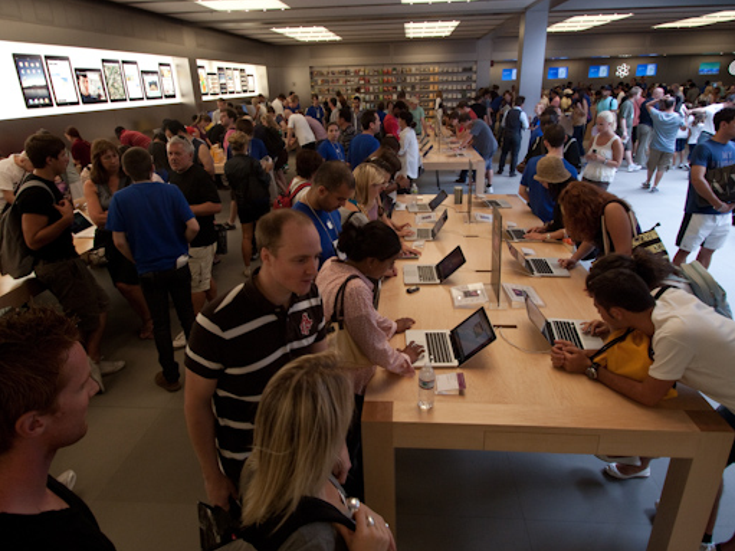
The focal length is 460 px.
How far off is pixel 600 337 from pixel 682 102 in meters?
12.4

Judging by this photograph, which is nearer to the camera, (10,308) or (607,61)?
(10,308)

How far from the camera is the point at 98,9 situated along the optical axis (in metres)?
8.20

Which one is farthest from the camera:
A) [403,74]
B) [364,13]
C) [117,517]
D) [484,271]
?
[403,74]

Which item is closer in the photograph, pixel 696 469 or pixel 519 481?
pixel 696 469

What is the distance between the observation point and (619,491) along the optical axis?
2.42 metres

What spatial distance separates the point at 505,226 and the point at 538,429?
2737mm

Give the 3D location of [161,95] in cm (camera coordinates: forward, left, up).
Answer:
(1067, 467, 411)

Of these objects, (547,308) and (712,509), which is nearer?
(712,509)

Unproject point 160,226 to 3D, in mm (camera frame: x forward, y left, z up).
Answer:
(3038, 1331, 319)

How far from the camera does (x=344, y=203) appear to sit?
3.08 meters

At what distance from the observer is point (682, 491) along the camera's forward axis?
1.75 metres

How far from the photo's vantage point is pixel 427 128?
12375 millimetres

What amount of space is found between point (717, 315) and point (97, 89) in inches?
388

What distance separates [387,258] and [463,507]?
139cm

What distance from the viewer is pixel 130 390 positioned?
351 centimetres

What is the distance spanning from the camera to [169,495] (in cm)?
257

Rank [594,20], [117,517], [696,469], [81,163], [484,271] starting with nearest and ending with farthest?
1. [696,469]
2. [117,517]
3. [484,271]
4. [81,163]
5. [594,20]

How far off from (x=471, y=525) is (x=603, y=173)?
14.5ft

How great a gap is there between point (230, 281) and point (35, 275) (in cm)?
214

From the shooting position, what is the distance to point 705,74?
20580 millimetres

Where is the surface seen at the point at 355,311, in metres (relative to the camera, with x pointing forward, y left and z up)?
(1.88, 0.04, -0.15)

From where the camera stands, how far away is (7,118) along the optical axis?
658 centimetres
